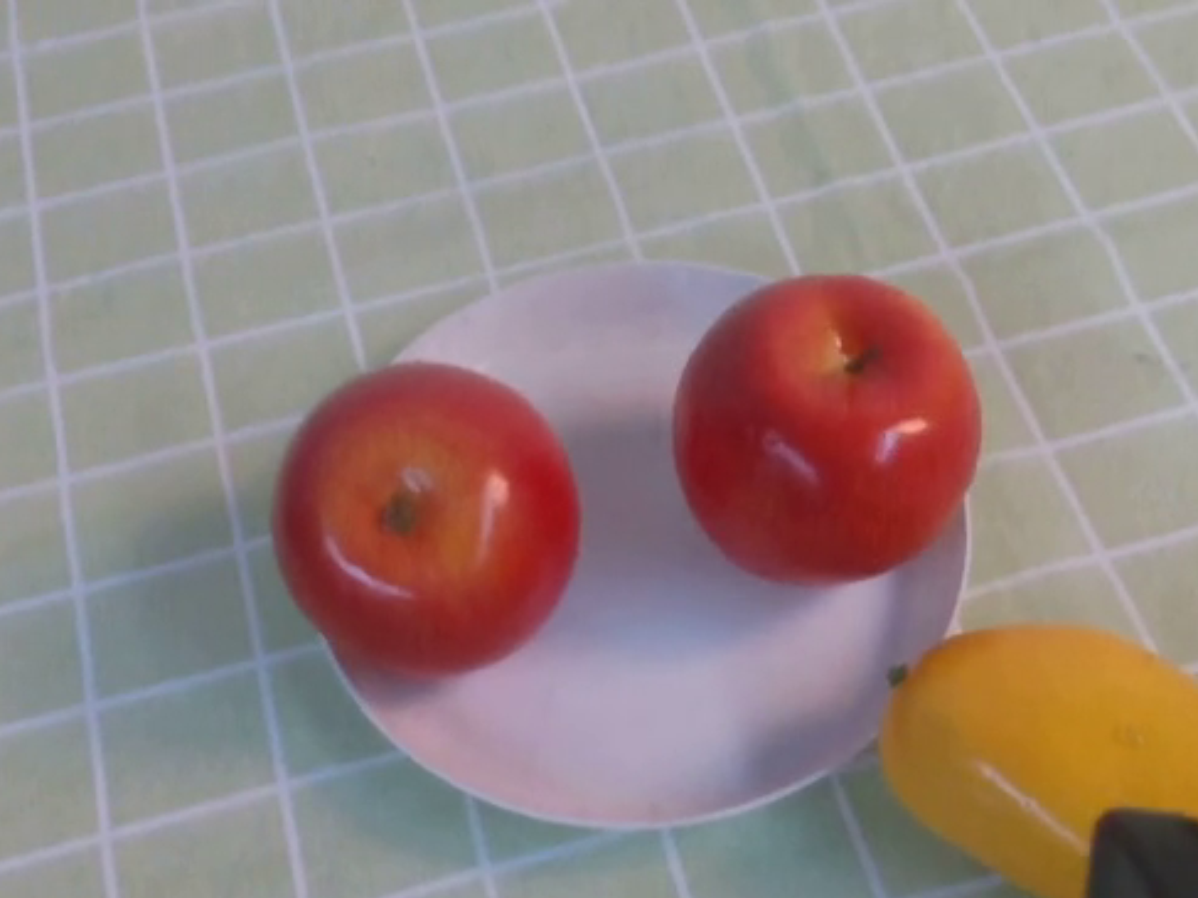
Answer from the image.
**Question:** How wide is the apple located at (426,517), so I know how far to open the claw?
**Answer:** Best guess: 7.6 cm.

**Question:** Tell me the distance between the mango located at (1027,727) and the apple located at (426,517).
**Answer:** Close to 14.9 cm.

